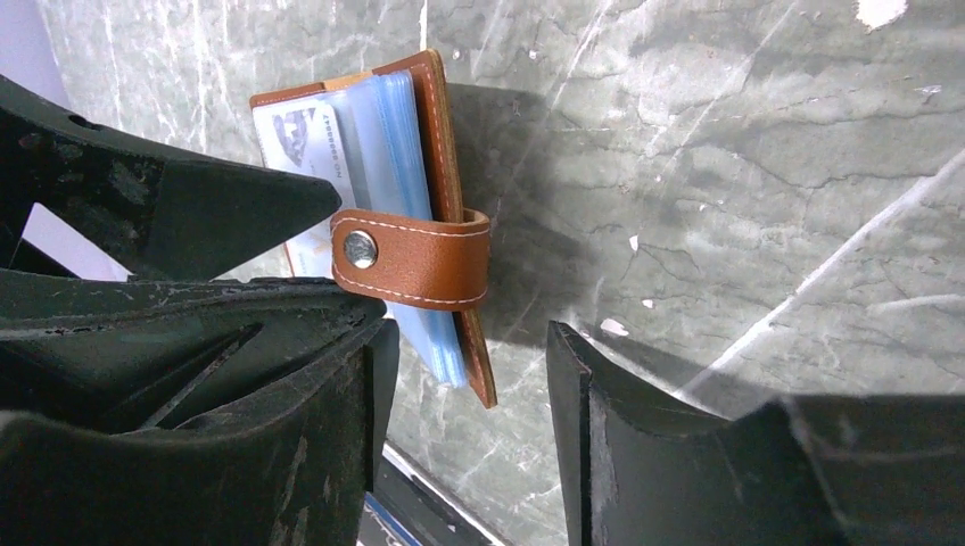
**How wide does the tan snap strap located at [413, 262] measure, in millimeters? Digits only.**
21

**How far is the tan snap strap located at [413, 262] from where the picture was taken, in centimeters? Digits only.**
11.8

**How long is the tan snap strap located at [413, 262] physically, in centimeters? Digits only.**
3.9

